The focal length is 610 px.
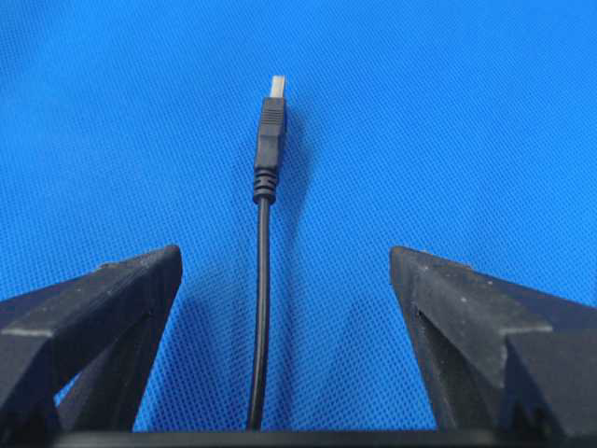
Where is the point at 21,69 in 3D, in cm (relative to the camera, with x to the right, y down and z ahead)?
(-9.9, -5.9, 21.9)

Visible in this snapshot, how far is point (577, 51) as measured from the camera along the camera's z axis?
0.754 ft

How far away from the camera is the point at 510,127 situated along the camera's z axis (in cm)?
21.0

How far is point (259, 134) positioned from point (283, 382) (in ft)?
0.234

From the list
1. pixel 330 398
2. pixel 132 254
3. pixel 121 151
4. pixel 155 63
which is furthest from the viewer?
pixel 155 63

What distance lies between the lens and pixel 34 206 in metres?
0.188

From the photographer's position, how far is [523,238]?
187 mm

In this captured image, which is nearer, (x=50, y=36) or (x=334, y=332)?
(x=334, y=332)

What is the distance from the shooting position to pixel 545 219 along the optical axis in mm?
190

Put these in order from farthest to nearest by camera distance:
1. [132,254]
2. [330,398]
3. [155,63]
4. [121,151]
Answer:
[155,63] > [121,151] > [132,254] > [330,398]

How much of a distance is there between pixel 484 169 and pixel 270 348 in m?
0.093

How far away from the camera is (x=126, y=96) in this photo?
21.3cm

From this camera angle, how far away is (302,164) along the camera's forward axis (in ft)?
0.654

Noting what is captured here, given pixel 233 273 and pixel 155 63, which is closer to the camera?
pixel 233 273

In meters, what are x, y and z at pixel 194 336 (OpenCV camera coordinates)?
(-0.028, 0.029, 0.167)

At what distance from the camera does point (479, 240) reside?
186 millimetres

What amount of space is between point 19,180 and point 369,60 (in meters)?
0.129

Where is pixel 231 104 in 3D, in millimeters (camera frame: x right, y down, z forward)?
(-22, -45, 213)

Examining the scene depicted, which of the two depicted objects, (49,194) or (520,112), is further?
(520,112)

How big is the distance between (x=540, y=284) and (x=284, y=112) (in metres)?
0.092

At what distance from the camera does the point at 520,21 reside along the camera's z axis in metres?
0.239

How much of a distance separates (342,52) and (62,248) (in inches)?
4.83

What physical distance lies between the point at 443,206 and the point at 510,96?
57 mm
